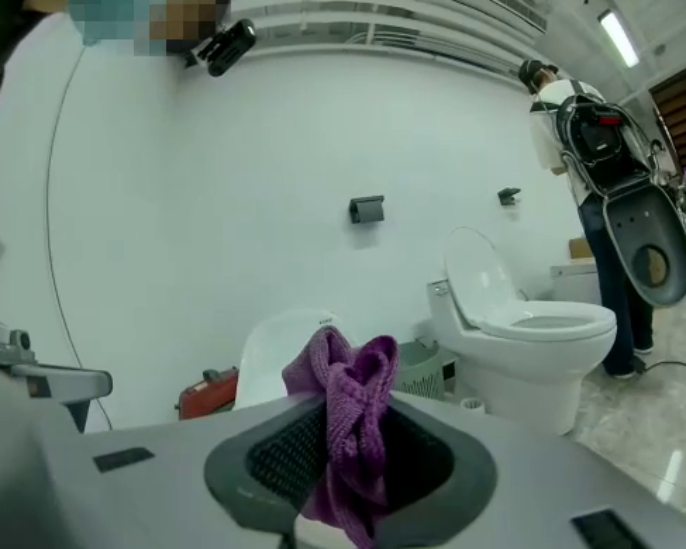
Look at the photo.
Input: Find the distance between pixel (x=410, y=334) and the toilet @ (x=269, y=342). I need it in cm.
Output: roughly 76.7 centimeters
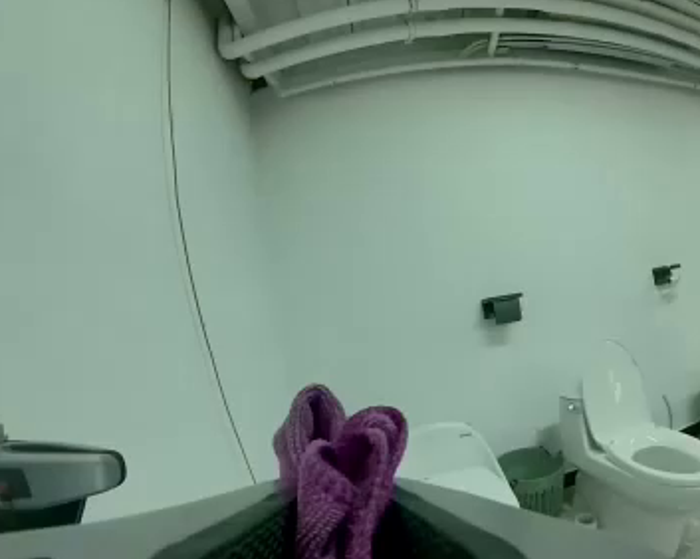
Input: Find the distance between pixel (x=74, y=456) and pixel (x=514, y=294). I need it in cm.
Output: roughly 154.0 centimeters
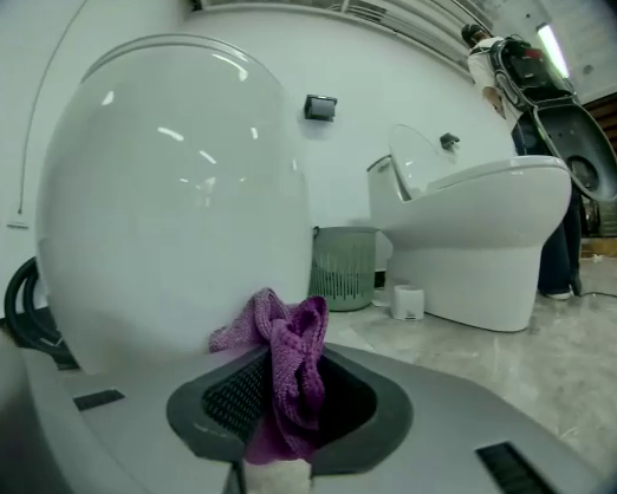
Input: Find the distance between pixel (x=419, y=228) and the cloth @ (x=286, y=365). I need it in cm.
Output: roughly 64.1 centimeters
